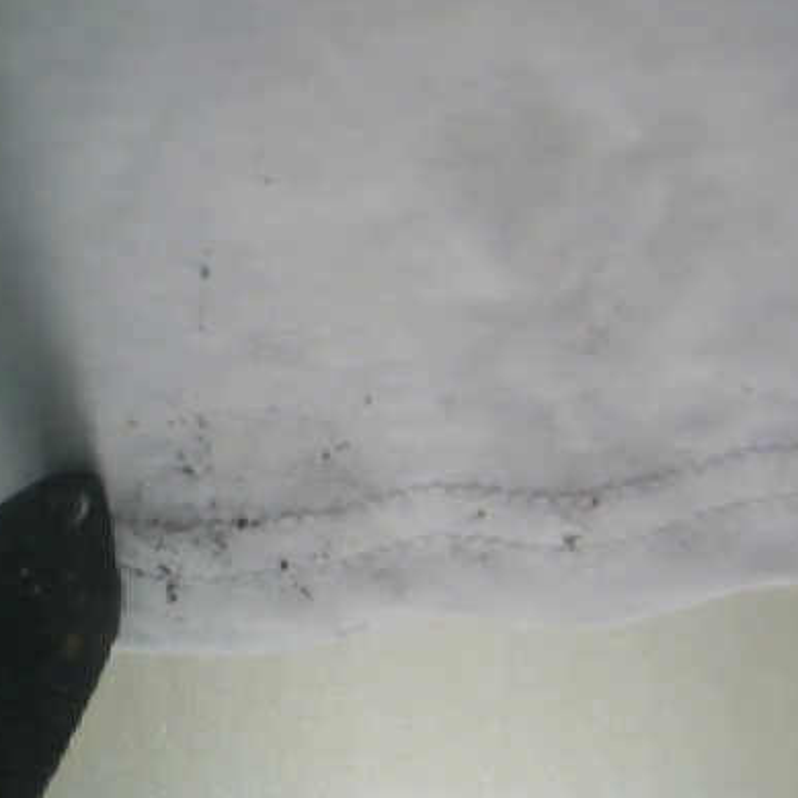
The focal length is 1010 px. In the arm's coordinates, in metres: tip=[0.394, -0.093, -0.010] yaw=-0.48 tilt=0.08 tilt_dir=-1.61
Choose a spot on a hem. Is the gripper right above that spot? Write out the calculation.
Hem: at (513, 511)
Spot straight below the gripper: (521, 553)
Error right in the picture ≈ -0.001 m
Error up in the picture ≈ 0.005 m
Picture right, in the arm's axes = (cos(yaw), sin(yaw)) = (cos(-0.48), sin(-0.48)) = (0.887, -0.462)
Picture up, in the arm's axes = (-sin(yaw), cos(yaw)) = (0.462, 0.887)
Move = error right · picture right + error up · picture up = -0.001 · (0.887, -0.462) + 0.005 · (0.462, 0.887) = (0.001, 0.005) m
Goal = tip + move = (0.394, -0.093) + (0.001, 0.005) = (0.395, -0.088) m
Length of the move = √(0.001² + 0.005²) = 0.005 m
Lined up (within 0.02 m)? 0.005 < 0.02, so yes
